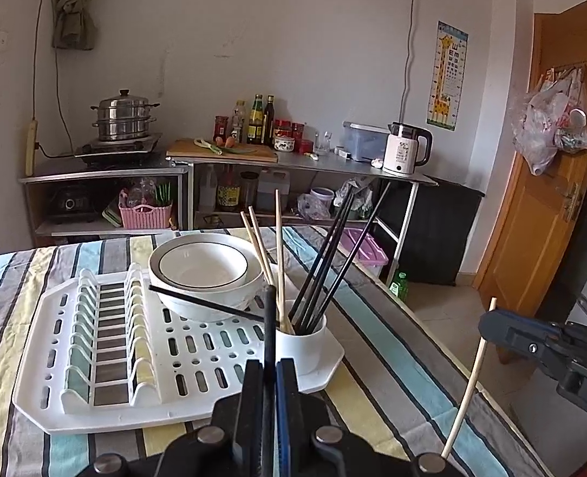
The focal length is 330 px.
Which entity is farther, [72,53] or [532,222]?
[532,222]

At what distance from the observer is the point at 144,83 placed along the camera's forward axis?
4.692ft

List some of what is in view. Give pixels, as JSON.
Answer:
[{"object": "black chopstick", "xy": [268, 333]}]

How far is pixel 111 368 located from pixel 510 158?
7.453 ft

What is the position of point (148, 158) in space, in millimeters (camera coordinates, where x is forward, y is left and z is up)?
(1267, 593, 348)

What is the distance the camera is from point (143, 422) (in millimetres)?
257

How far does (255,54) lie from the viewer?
1499 mm

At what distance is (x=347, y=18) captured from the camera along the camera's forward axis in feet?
4.90

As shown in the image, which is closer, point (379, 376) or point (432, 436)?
point (432, 436)

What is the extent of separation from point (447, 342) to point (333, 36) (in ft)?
5.57

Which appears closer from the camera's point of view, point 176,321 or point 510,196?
point 176,321

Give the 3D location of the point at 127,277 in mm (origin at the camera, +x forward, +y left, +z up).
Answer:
(465, 255, -55)

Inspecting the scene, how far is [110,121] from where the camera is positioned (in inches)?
46.69

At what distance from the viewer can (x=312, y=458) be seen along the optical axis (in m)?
0.07

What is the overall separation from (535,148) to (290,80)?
123.8 cm

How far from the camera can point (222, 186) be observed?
1.61 metres

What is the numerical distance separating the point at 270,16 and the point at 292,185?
942 mm

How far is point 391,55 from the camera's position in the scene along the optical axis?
63.76 inches
